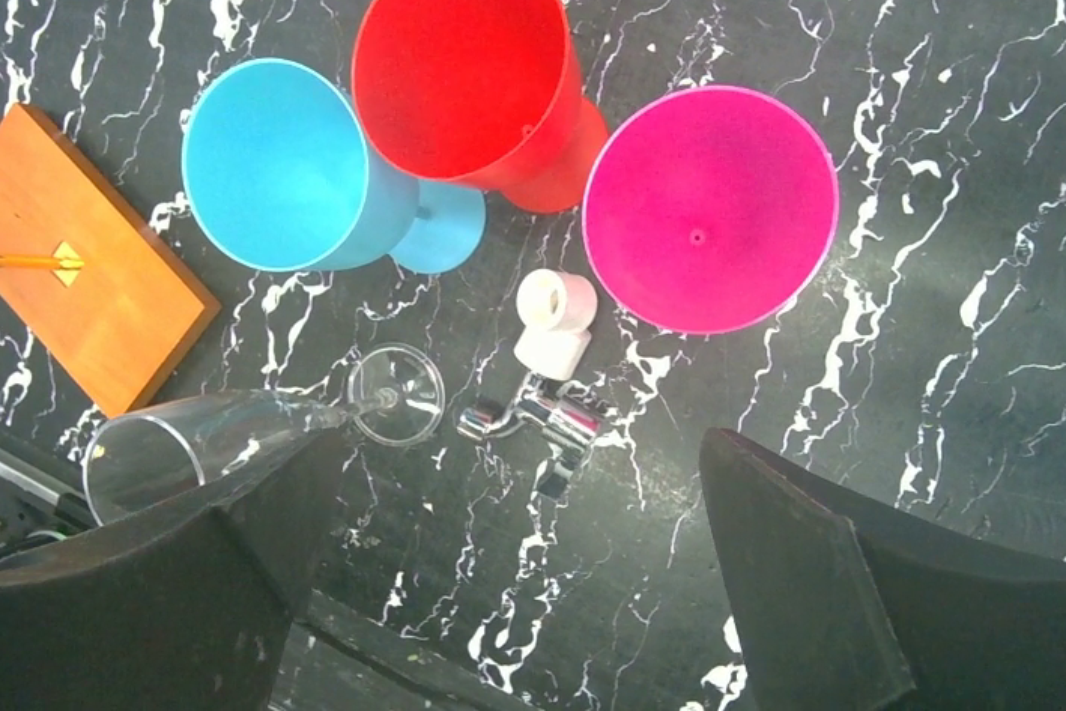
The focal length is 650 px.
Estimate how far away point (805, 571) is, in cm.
9.3
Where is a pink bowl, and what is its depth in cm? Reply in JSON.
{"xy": [710, 196], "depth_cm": 29.7}
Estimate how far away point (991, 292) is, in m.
0.34
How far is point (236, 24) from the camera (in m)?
0.43
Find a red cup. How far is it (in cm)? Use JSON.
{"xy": [480, 117], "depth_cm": 31.1}
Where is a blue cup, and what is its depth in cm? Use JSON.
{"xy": [302, 206], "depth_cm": 31.6}
